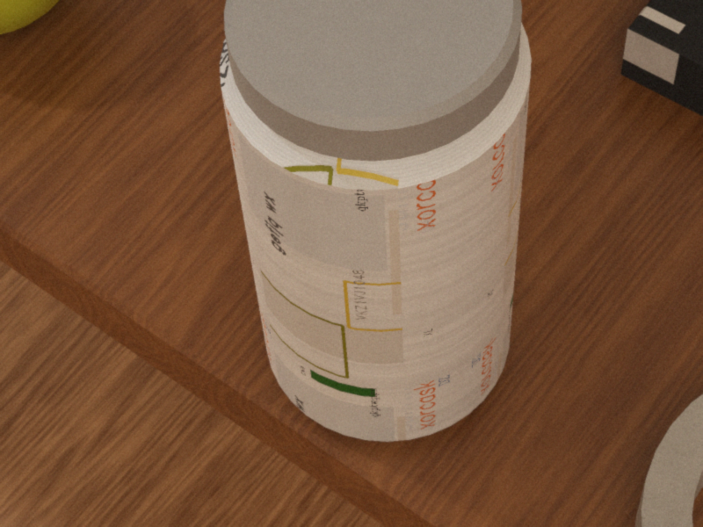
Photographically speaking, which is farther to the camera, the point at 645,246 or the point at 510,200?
the point at 645,246

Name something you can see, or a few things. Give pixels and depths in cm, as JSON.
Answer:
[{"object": "jar", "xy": [380, 199], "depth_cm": 37.5}]

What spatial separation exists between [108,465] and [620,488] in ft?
3.198

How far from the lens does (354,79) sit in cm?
36.3

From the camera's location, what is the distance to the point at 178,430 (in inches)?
55.84

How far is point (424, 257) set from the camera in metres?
0.399

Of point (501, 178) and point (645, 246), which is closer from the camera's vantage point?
point (501, 178)

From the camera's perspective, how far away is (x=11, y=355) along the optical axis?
1463 mm

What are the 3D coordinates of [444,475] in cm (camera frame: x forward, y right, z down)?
(48.0, 2.6, 6.0)

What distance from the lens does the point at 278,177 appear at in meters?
0.381

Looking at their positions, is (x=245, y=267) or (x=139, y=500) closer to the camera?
(x=245, y=267)

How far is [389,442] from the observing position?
486mm

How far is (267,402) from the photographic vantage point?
0.494 metres

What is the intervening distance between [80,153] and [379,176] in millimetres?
197

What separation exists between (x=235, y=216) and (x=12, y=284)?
1008mm

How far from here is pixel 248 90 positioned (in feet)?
1.215

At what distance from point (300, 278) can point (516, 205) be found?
5.6 cm

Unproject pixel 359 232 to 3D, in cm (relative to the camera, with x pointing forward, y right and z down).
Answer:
(38.7, 0.2, -0.7)
